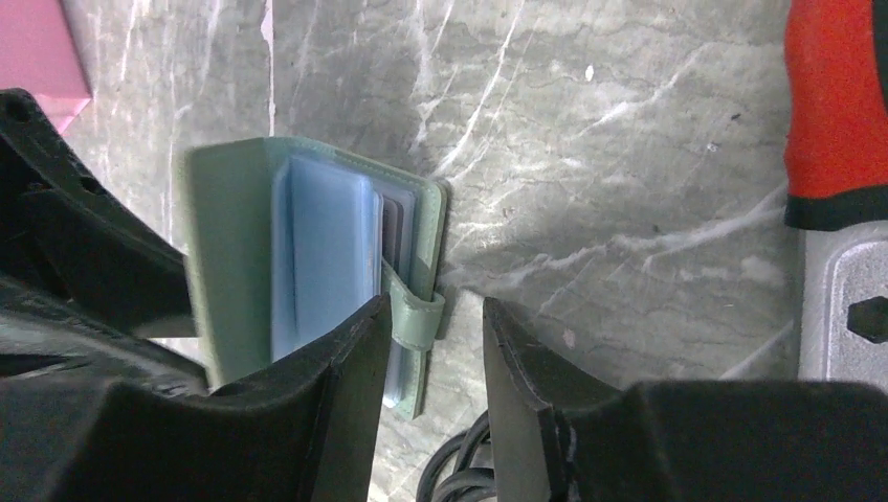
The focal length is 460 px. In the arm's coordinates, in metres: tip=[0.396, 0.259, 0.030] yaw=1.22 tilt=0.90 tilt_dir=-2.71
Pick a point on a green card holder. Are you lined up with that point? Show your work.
Green card holder: pixel (226, 172)
Spot straight below the gripper: (464, 293)
Offset right in the picture ≈ -0.061 m
Offset up in the picture ≈ 0.043 m
Picture right, in the arm's axes = (cos(yaw), sin(yaw)) = (cos(1.22), sin(1.22)) = (0.344, 0.939)
Picture up, in the arm's axes = (-sin(yaw), cos(yaw)) = (-0.939, 0.344)
Move = offset right * picture right + offset up * picture up = -0.061 * (0.344, 0.939) + 0.043 * (-0.939, 0.344) = (-0.061, -0.042) m
New position = tip + move = (0.396, 0.259) + (-0.061, -0.042) = (0.335, 0.217) m
Distance to move = sqrt((-0.061)^2 + (-0.042)^2) = 0.074 m
Lined up (within 0.02 m)? 0.074 >= 0.02, so no
